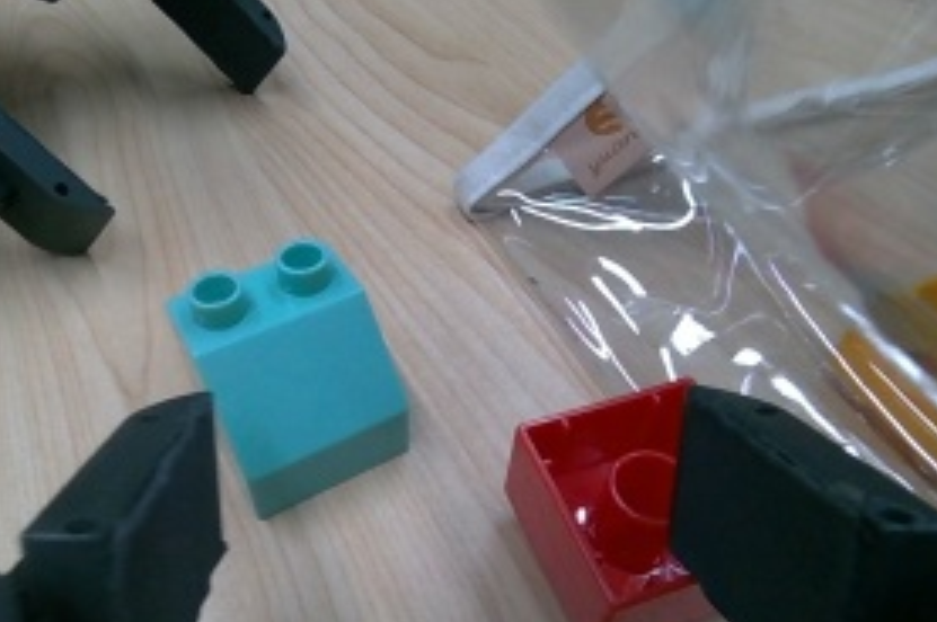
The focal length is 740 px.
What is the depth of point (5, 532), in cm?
13.1
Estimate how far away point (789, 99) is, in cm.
20.9
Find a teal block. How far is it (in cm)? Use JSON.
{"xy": [279, 329], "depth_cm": 12.4}
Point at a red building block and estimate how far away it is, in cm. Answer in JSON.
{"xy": [593, 454], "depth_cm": 12.0}
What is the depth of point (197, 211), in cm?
19.3
